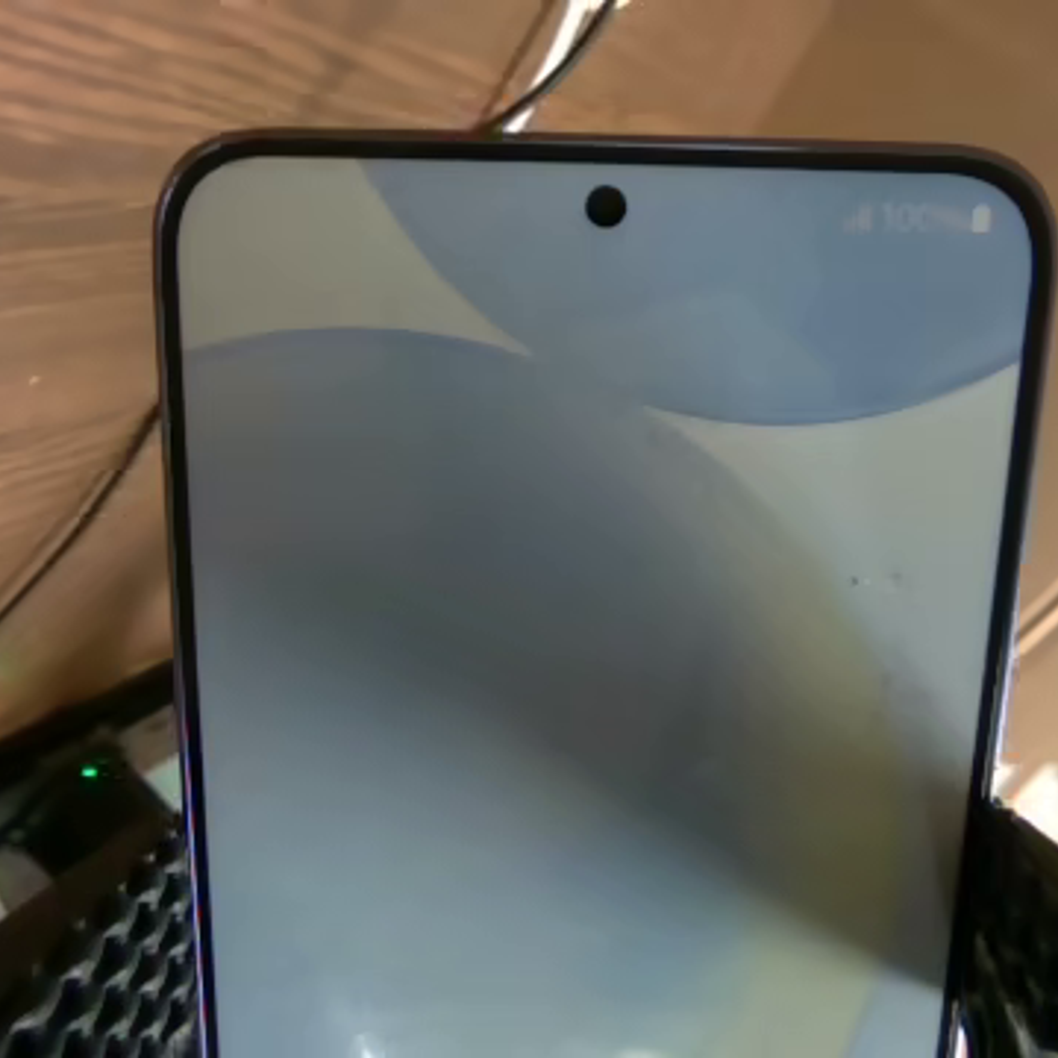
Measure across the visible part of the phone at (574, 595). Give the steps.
Physical size ≈ 7.3 cm
Opposite edges: (174, 595), (1012, 595)
Size in the image = 1012 - 174 = 838 px
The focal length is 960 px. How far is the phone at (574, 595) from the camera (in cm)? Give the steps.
Depth = focal length × physical size / size in the image = 960 × 7.3 / 838 = 8.4 cm
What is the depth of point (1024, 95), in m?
0.701
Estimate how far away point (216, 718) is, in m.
0.086
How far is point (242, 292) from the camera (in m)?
0.078
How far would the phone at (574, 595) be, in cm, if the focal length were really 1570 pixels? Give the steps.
Depth = focal length × physical size / size in the image = 1570 × 7.3 / 838 = 13.7 cm
